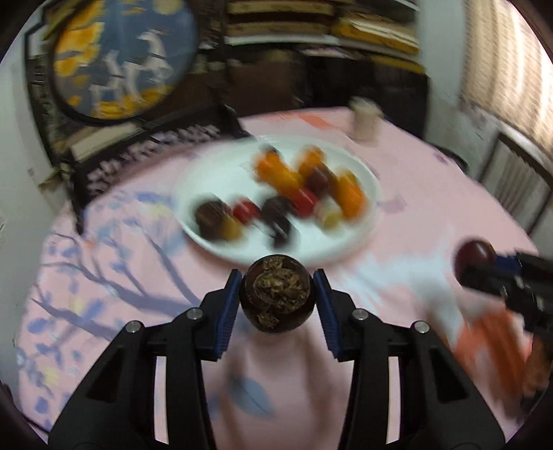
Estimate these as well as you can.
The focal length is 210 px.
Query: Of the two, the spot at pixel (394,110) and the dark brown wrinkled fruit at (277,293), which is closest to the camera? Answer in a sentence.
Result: Between the spot at pixel (394,110) and the dark brown wrinkled fruit at (277,293), the one more in the foreground is the dark brown wrinkled fruit at (277,293).
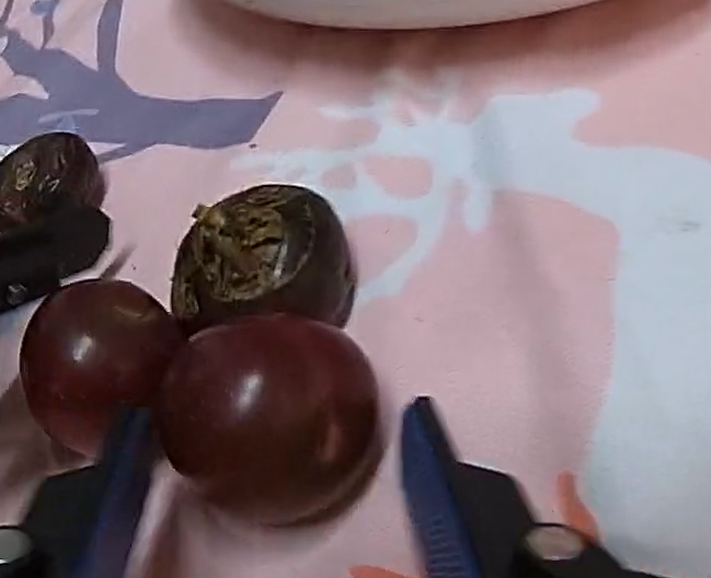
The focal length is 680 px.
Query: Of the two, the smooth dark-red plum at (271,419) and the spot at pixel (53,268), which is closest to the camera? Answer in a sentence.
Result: Between the smooth dark-red plum at (271,419) and the spot at pixel (53,268), the one more in the foreground is the smooth dark-red plum at (271,419).
